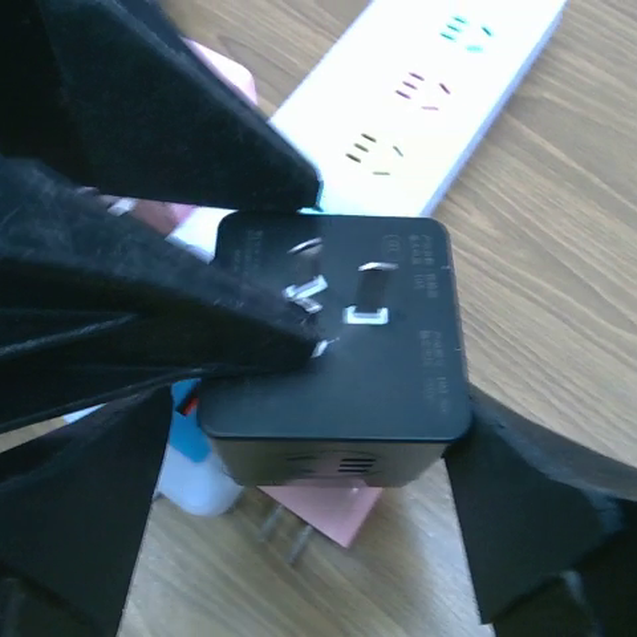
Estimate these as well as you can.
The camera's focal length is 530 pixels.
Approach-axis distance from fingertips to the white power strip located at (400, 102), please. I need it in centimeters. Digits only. 14.3
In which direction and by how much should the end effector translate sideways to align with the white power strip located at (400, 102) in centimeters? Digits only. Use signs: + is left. -4.1
